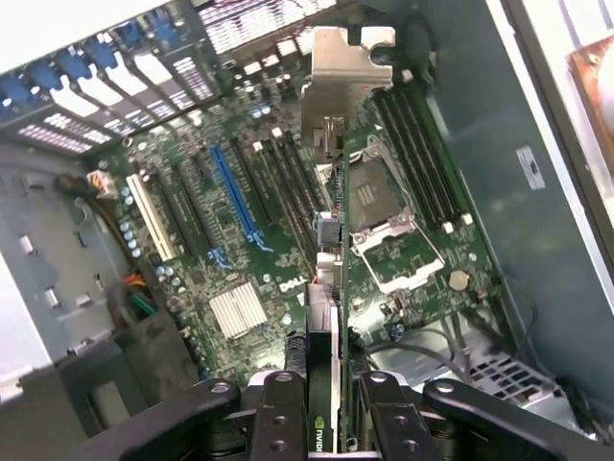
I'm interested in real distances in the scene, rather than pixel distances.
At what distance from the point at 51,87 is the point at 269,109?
0.17 meters

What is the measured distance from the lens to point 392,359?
0.38 metres

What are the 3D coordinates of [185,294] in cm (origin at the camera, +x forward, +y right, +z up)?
(36.8, -11.7, -5.8)

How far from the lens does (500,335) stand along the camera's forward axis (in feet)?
1.28

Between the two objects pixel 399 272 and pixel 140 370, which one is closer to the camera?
pixel 140 370

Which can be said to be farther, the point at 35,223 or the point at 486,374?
the point at 486,374

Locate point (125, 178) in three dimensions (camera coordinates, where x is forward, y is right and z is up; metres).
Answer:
(0.363, -0.175, 0.055)

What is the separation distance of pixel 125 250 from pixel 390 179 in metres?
0.27

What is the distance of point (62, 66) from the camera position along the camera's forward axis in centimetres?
24.4

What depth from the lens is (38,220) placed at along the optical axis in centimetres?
26.7

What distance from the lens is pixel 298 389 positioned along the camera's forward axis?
0.10 metres

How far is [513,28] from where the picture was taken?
0.724 ft

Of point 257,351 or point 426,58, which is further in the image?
point 257,351

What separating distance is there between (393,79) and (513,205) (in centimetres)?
16.2

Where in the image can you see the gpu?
(331, 240)

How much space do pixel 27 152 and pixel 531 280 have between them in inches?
16.57

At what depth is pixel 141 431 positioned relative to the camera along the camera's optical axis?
0.08 m

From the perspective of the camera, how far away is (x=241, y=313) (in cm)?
36.2
